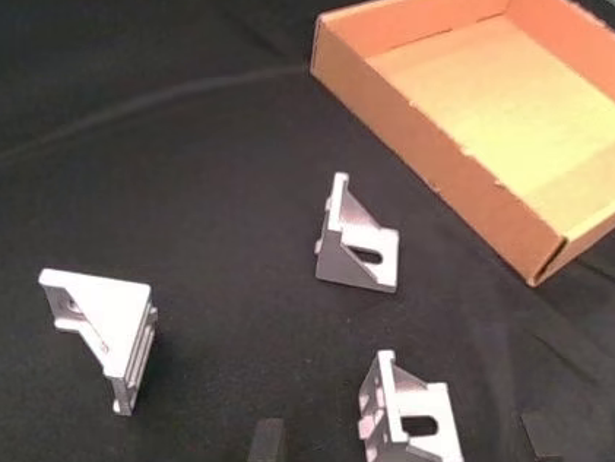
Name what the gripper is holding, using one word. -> Nothing
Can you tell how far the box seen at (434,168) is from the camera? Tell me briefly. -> About 320 mm from the camera.
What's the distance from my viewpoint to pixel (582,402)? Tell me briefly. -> I'd say 256 mm.
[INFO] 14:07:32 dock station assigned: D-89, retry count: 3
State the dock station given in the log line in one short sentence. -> The assigned dock station is D-89.
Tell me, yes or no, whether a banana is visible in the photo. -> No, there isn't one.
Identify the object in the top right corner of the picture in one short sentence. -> It is an open cardboard box.
